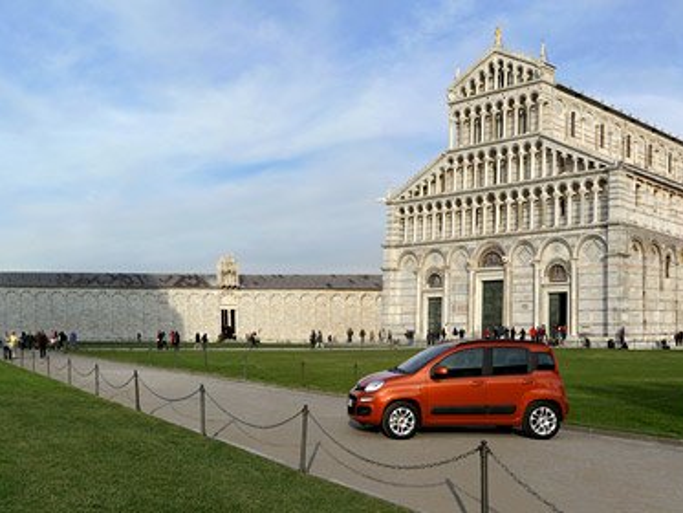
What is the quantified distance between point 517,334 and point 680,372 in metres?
37.5

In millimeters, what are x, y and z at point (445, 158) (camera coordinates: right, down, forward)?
(7839, -7363, 76929)

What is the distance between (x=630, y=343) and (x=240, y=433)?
52.2 meters

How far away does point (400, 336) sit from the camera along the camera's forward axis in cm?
7974

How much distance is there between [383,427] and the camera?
1689 centimetres

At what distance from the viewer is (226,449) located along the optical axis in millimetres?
14555

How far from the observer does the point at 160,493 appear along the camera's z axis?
34.9 ft

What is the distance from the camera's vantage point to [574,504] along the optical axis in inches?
430

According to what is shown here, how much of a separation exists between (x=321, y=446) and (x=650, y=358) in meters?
34.1

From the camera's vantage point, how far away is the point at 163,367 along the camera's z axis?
1503 inches

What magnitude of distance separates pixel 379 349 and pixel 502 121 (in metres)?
19.4

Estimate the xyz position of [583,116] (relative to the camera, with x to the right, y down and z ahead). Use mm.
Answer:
(17672, -10246, 75069)

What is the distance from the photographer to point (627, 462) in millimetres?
14100

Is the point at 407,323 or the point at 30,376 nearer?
the point at 30,376

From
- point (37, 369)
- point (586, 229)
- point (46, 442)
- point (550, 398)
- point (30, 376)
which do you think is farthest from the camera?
point (586, 229)

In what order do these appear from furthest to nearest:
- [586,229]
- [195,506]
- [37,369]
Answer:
[586,229] > [37,369] > [195,506]

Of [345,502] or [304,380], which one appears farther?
[304,380]

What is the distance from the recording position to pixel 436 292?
7760cm

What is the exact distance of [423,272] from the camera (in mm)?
78209

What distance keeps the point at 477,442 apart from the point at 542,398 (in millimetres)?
1486

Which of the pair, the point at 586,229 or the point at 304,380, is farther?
the point at 586,229

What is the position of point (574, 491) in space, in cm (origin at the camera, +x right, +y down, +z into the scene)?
(266, 269, 1174)

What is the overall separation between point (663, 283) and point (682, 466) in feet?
192
